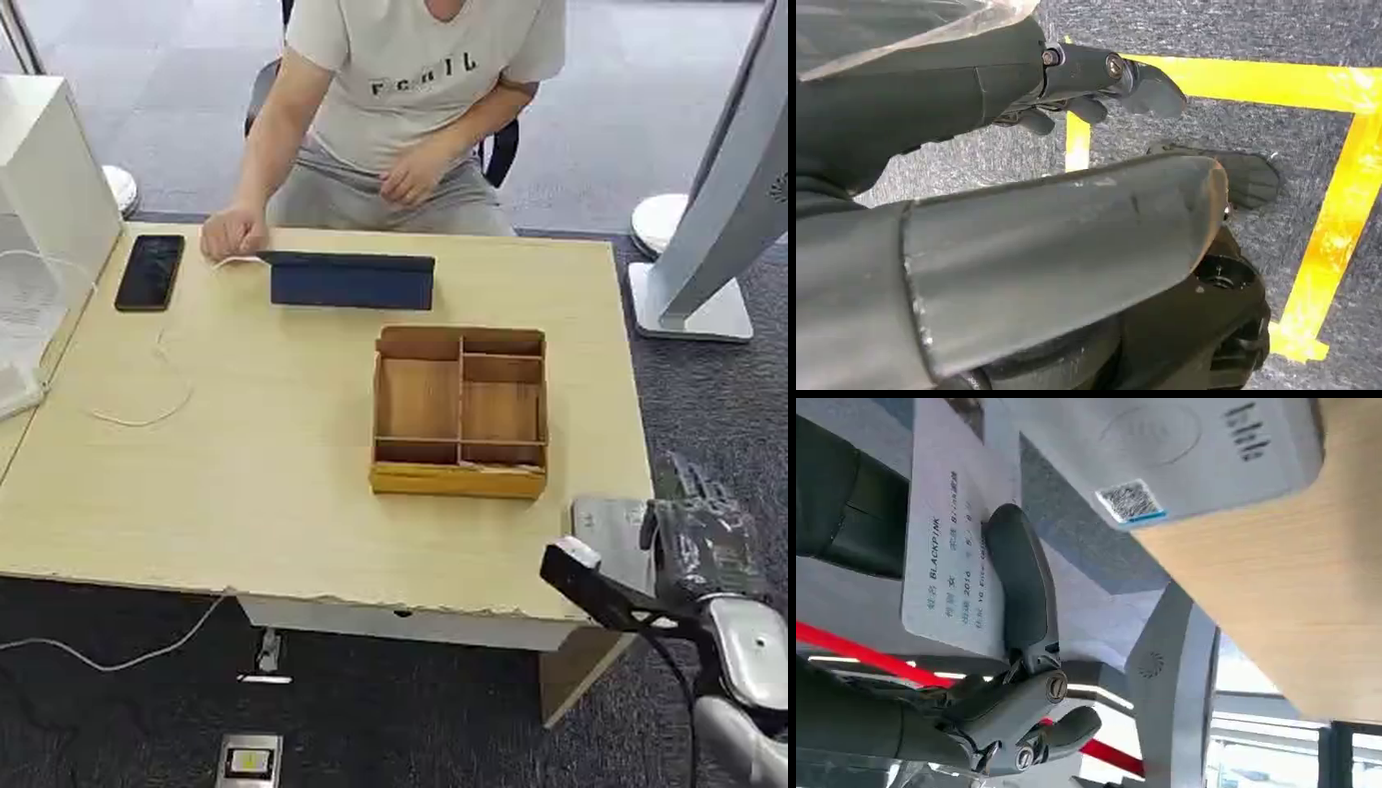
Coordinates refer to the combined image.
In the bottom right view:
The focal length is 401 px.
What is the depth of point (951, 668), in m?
4.679
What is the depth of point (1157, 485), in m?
0.153
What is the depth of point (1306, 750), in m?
3.043
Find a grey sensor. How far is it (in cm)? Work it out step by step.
Position in the image: (1184, 445)
Edge pixels: (1050, 459), (1322, 459)
Apparent size = 1322 − 1050 = 272 px
True size ≈ 9.3 cm
Depth = focal length × true size / apparent size = 401 × 9.3 / 272 = 13.7 cm
